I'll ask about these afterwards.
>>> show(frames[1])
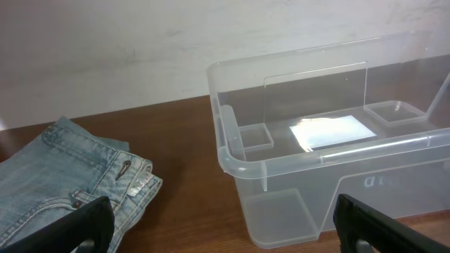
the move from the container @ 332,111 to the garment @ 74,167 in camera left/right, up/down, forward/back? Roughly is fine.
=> 408 millimeters to the left, 82 millimeters down and 169 millimeters back
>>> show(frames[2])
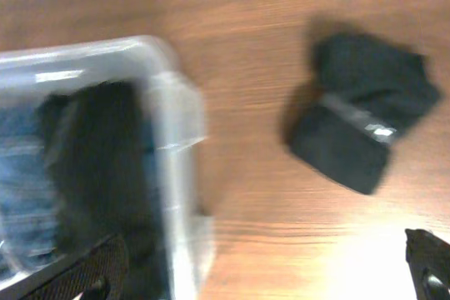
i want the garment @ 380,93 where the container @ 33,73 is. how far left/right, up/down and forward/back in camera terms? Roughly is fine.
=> 338 millimeters to the left, 15 millimeters up and 19 millimeters back
